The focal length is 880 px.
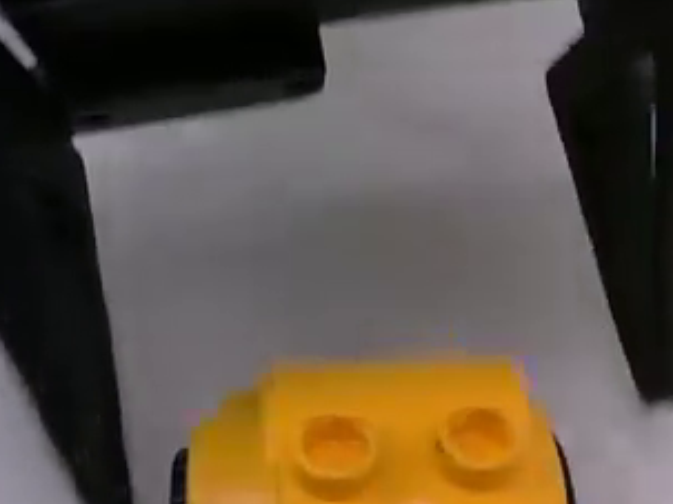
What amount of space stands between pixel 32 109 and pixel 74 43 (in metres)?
0.020

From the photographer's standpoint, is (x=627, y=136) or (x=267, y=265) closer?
(x=627, y=136)

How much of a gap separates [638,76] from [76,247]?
0.107 meters

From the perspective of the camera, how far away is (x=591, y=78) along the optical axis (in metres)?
0.169

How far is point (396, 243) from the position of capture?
0.677 ft

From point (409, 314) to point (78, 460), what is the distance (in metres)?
0.081

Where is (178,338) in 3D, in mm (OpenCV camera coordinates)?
(-33, 18, 185)

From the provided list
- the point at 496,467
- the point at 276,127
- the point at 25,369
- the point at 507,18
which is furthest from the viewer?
the point at 507,18

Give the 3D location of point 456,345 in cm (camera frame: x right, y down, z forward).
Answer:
(2.6, 2.0, 18.4)

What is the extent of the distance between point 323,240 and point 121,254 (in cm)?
4.6

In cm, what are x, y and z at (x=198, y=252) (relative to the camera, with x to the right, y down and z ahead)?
(-3.1, 0.0, 20.3)

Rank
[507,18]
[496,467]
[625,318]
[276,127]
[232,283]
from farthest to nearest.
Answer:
[507,18] → [276,127] → [232,283] → [625,318] → [496,467]

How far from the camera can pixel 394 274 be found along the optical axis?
0.199 m

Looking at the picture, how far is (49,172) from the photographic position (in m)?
0.146

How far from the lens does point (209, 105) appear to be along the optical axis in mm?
177

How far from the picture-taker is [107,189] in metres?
0.218

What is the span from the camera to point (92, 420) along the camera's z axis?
135 millimetres

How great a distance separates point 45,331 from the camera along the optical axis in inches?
5.13

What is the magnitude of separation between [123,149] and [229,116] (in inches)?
1.17

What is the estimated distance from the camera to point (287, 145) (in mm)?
231

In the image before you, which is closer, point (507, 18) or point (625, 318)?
point (625, 318)

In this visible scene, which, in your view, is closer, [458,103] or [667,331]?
[667,331]

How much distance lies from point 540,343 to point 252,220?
0.074 meters
